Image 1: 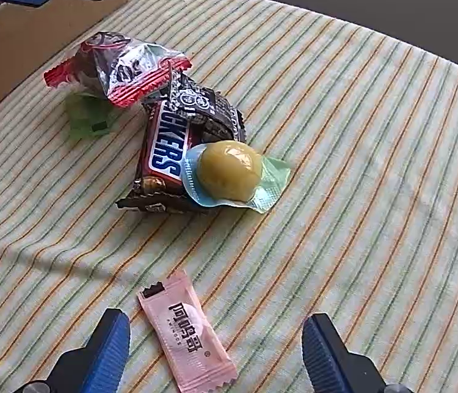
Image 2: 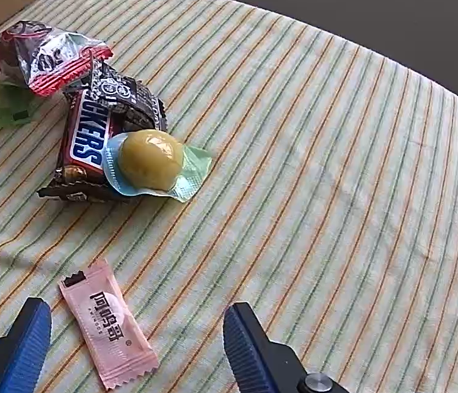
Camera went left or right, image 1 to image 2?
right

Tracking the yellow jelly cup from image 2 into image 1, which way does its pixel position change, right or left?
right

